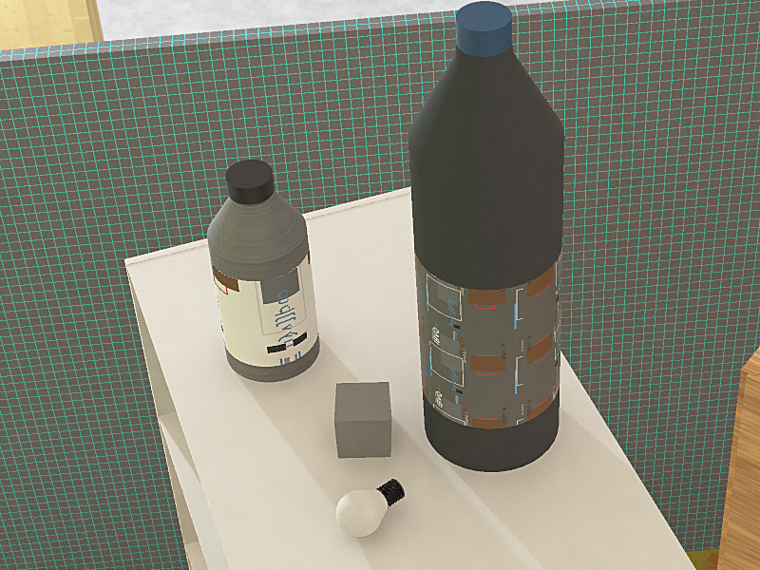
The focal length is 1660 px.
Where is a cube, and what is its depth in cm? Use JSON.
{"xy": [363, 420], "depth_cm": 105.1}
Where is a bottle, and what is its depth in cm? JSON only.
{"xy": [488, 252], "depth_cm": 93.6}
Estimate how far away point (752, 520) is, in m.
1.204
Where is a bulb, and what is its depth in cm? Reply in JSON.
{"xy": [367, 507], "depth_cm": 100.7}
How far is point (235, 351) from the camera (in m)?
1.124
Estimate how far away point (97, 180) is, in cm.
169.6
